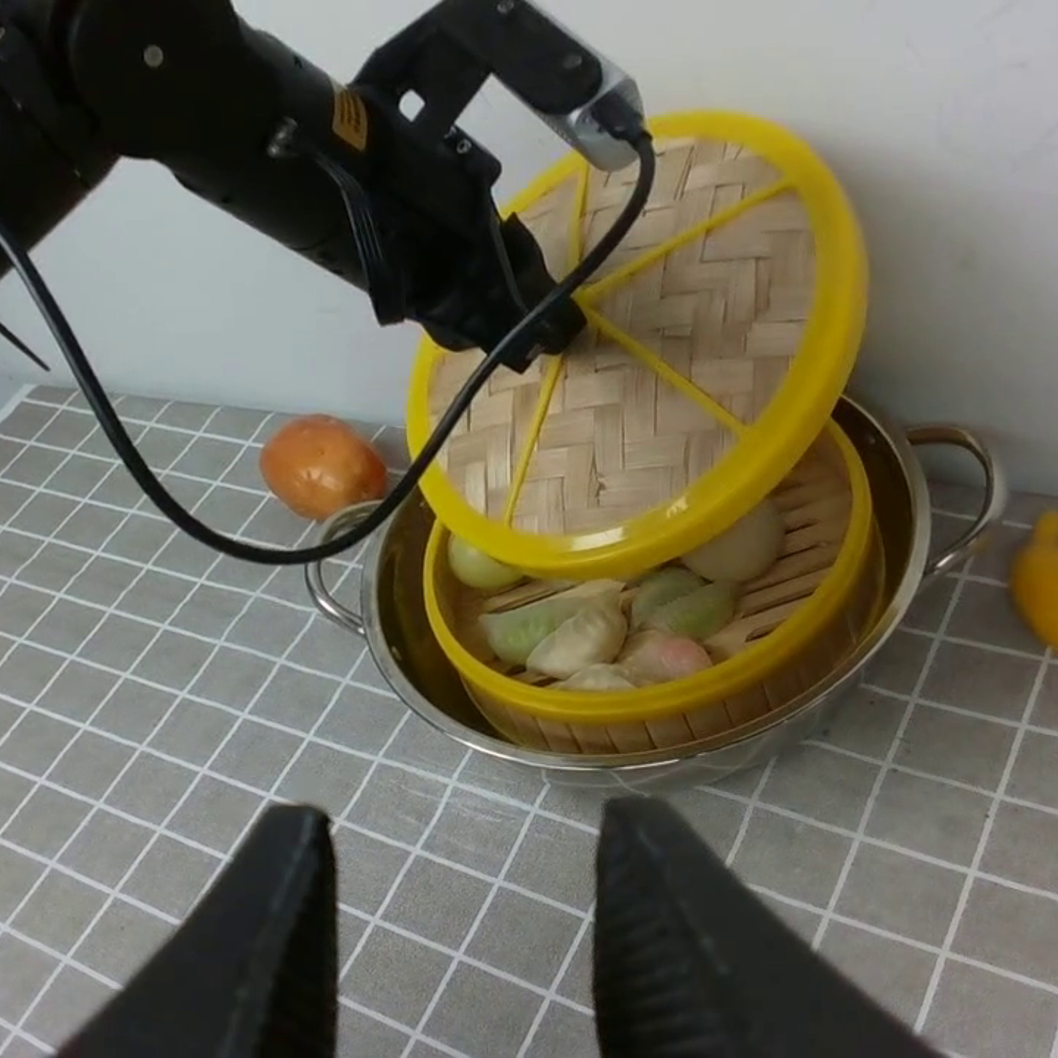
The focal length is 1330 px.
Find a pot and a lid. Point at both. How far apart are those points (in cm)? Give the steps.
Pot: at (416, 666), depth ~ 66.1 cm
Lid: at (625, 445), depth ~ 55.0 cm
Gap in the image plane ~ 13.2 cm
Depth gap = 66.1 - 55.0 = 11.1 cm
Straight-line distance = sqrt(gap in the image plane**2 + depth gap**2) = sqrt(13.2**2 + 11.1**2) = 17.2 cm
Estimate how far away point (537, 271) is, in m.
0.525
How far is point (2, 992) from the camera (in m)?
0.670
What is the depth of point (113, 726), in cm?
77.5
